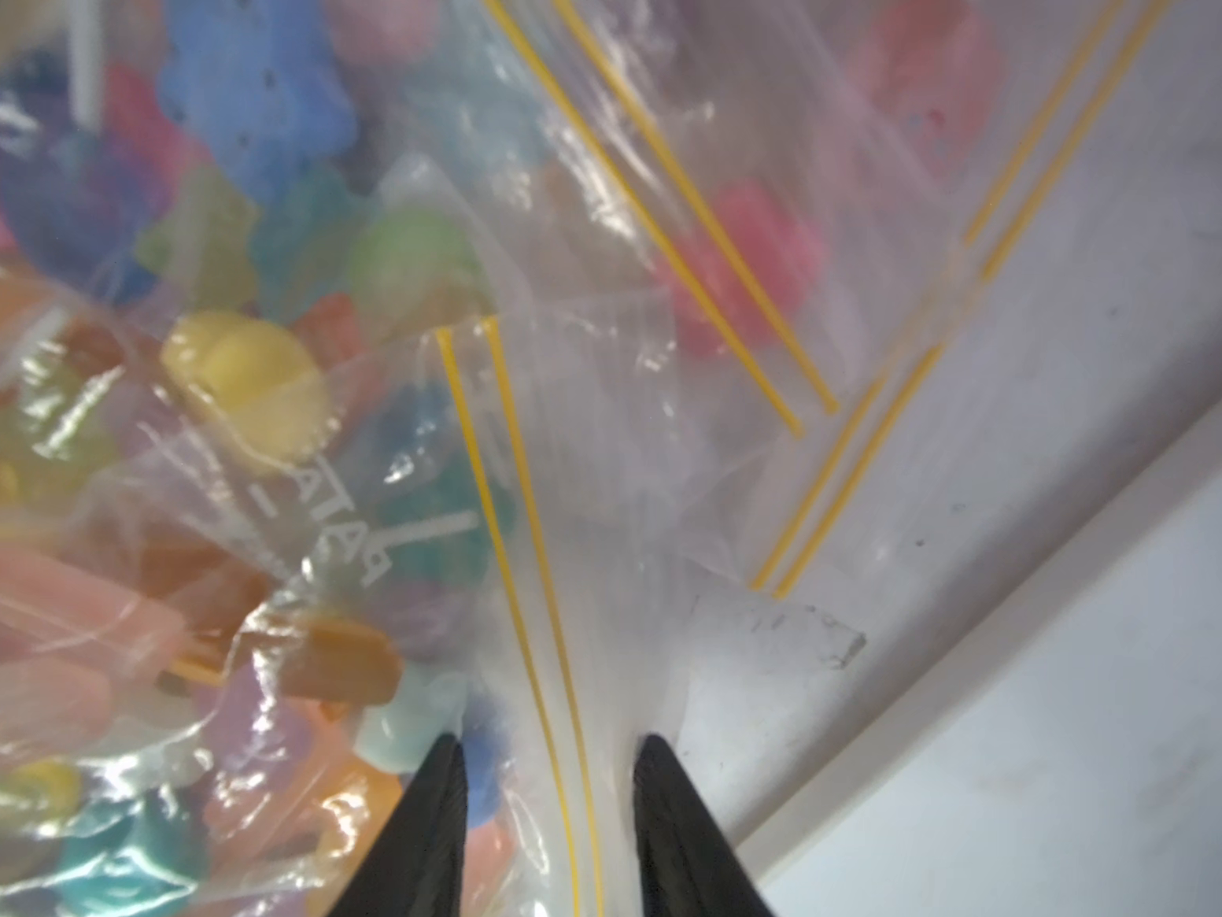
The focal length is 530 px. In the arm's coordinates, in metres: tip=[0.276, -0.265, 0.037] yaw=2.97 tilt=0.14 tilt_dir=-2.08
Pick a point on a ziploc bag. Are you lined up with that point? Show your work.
Ziploc bag: pixel (152, 660)
Going straight down, the gripper lands at: (559, 758)
Gap right in the picture ≈ -0.061 m
Gap up in the picture ≈ 0.026 m
Picture right, in the arm's axes = (cos(yaw), sin(yaw)) = (cos(2.97), sin(2.97)) = (-0.985, 0.171)
Picture up, in the arm's axes = (-sin(yaw), cos(yaw)) = (-0.171, -0.985)
Move = gap right · picture right + gap up · picture up = -0.061 · (-0.985, 0.171) + 0.026 · (-0.171, -0.985) = (0.056, -0.036) m
Target = tip + move = (0.276, -0.265) + (0.056, -0.036) = (0.332, -0.301) m
Distance to move = √(0.056² + (-0.036)²) = 0.067 m
Lined up (within 0.02 m)? 0.067 ≥ 0.02, so no
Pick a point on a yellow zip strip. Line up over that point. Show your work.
Yellow zip strip: pixel (1127, 61)
Going straight down, the gripper lands at: (559, 758)
Gap right in the picture ≈ 0.079 m
Gap up in the picture ≈ 0.104 m
Picture right, in the arm's axes = (cos(yaw), sin(yaw)) = (cos(2.97), sin(2.97)) = (-0.985, 0.171)
Picture up, in the arm's axes = (-sin(yaw), cos(yaw)) = (-0.171, -0.985)
Move = gap right · picture right + gap up · picture up = 0.079 · (-0.985, 0.171) + 0.104 · (-0.171, -0.985) = (-0.096, -0.089) m
Target = tip + move = (0.276, -0.265) + (-0.096, -0.089) = (0.180, -0.354) m
Distance to move = √((-0.096)² + (-0.089)²) = 0.131 m
Lined up already (within 0.02 m)? 0.131 ≥ 0.02, so no
